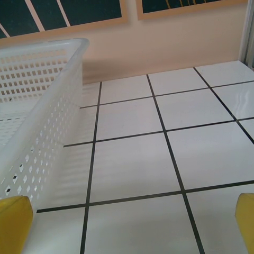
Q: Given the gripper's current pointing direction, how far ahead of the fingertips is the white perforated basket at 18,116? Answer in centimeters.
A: 27.9 cm
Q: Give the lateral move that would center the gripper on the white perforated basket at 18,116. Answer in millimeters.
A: 204 mm to the left
